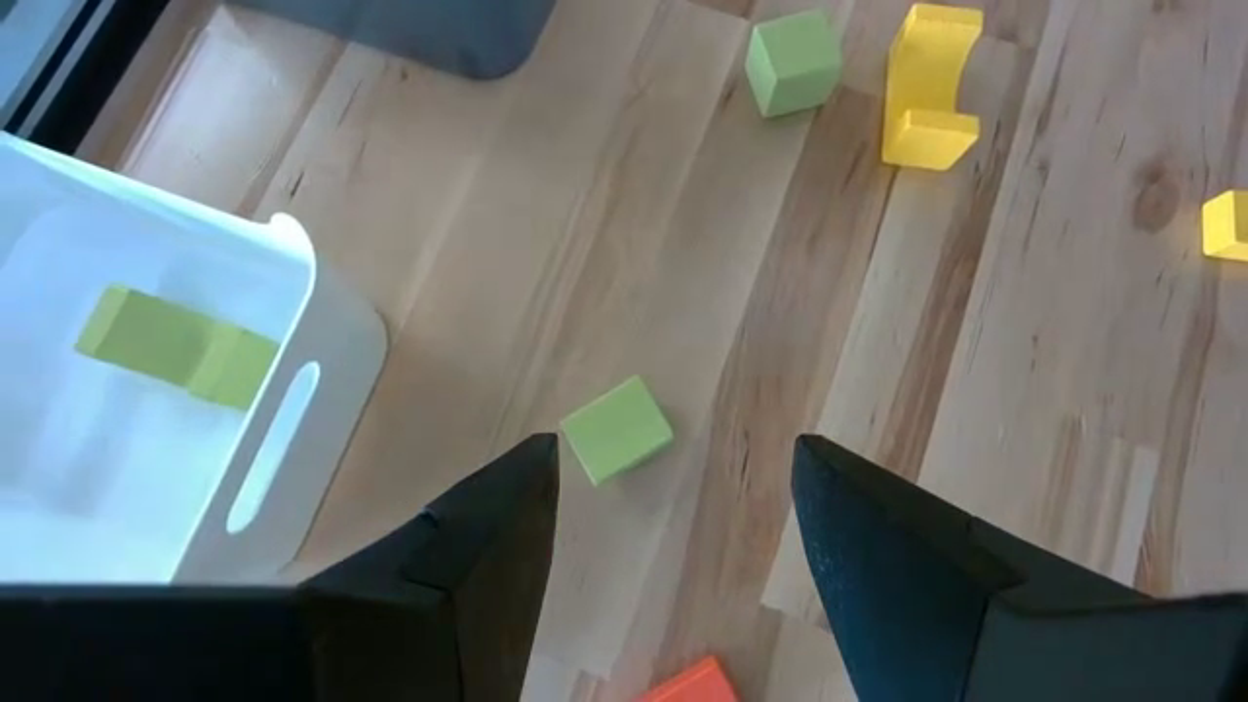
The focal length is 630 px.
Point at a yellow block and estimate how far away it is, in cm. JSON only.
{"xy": [929, 133], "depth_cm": 26.0}
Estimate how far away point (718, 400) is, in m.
0.264
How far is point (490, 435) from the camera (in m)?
0.263
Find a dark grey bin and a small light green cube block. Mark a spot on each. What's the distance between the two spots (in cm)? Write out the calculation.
Dark grey bin: pixel (470, 38), depth ≈ 27.1 cm
Small light green cube block: pixel (617, 429), depth ≈ 24.6 cm
Difference across the image ≈ 17.8 cm
Depth difference = 27.1 − 24.6 = 2.5 cm
Straight-line distance = √(difference across the image² + depth difference²) = √(17.8² + 2.5²) = 18.0 cm
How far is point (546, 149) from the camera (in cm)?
29.1
